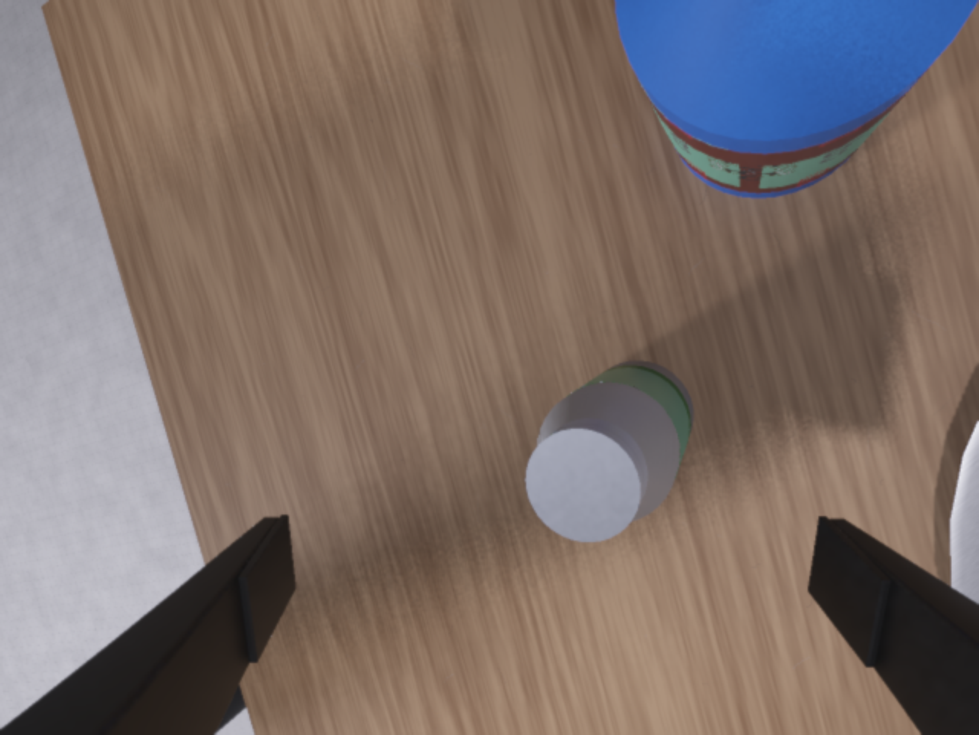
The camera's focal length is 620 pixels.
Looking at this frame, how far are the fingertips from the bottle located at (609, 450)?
1.4 inches.
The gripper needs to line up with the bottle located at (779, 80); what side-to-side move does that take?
Right: 1.6 inches.
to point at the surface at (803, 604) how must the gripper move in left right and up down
Right: 4.0 inches, down: 3.0 inches.
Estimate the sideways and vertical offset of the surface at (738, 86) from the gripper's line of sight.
Right: 1.4 inches, up: 3.6 inches.
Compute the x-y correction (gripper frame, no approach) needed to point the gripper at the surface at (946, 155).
Right: 5.2 inches, up: 3.3 inches.
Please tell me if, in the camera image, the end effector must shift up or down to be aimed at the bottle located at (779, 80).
Up.
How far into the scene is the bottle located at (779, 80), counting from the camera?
4.6 inches.
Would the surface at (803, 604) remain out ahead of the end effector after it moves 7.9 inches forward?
No.
